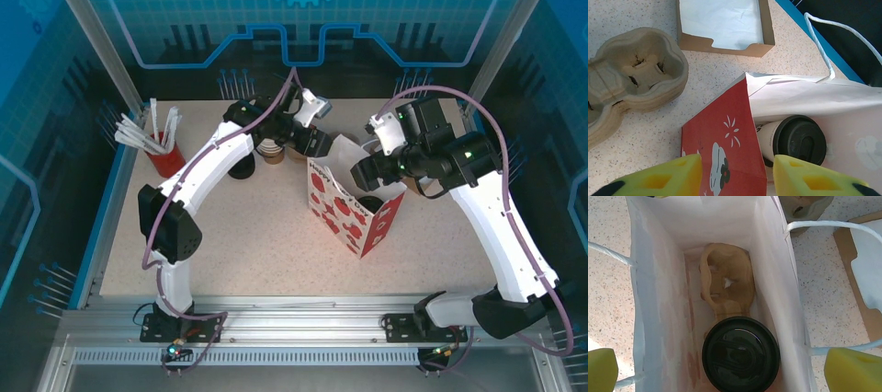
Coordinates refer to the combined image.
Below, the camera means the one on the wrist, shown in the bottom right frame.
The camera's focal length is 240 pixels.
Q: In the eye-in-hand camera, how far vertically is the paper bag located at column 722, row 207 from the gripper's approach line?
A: Approximately 0.9 in up.
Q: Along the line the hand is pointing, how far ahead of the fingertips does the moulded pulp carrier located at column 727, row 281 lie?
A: Approximately 11.5 in.
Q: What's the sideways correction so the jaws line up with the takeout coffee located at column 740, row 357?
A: 1.0 in to the right.
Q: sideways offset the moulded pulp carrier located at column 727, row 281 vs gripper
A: For the moulded pulp carrier located at column 727, row 281: 0.6 in to the right.
